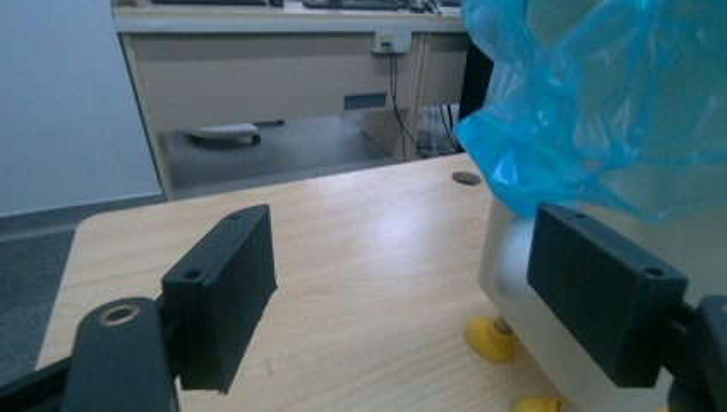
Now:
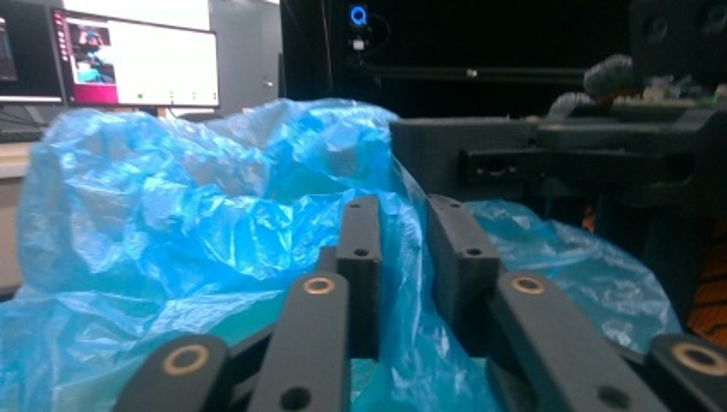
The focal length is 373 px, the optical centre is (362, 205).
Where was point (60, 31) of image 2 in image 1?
out of view
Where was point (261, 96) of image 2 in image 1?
out of view
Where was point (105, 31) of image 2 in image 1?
out of view
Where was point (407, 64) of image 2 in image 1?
out of view
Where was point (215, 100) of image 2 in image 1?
out of view
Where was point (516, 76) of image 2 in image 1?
out of view
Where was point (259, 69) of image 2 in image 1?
out of view
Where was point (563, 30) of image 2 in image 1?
out of view
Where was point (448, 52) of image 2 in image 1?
out of view
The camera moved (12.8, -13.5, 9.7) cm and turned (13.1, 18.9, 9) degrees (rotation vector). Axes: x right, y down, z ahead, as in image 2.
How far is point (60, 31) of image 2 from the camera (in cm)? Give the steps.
Same point in image 1: out of view, so can't triangulate
Depth by eye: about 137.1 cm
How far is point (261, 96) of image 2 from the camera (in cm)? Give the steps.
Same point in image 1: out of view, so can't triangulate
Depth by eye: about 471.3 cm
